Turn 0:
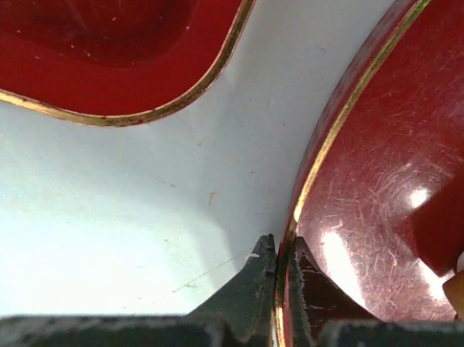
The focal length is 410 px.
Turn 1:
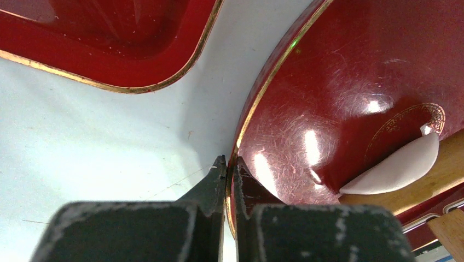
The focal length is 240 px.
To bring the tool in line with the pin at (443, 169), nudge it right.
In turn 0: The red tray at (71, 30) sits 10.1 centimetres from the camera.
